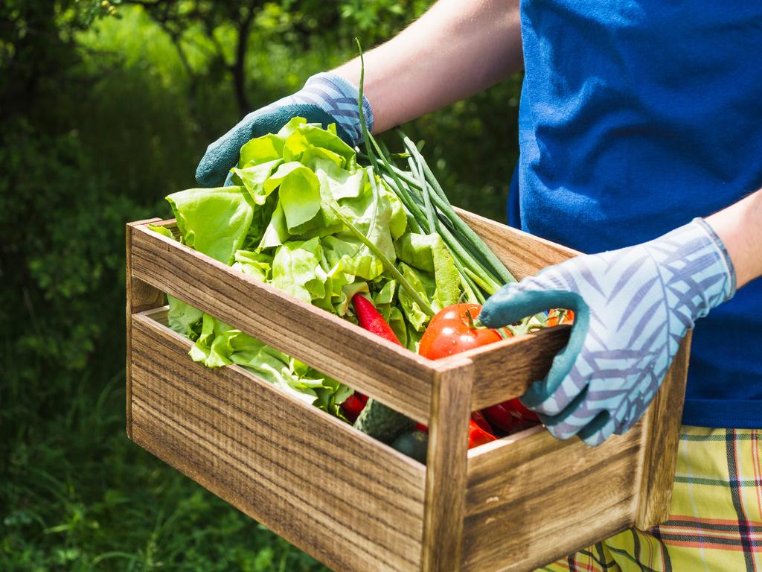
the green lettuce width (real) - 0.24 m
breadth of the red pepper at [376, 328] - 0.04 m
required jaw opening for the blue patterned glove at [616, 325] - 0.12 m
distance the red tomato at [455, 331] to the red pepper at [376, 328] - 0.09 m
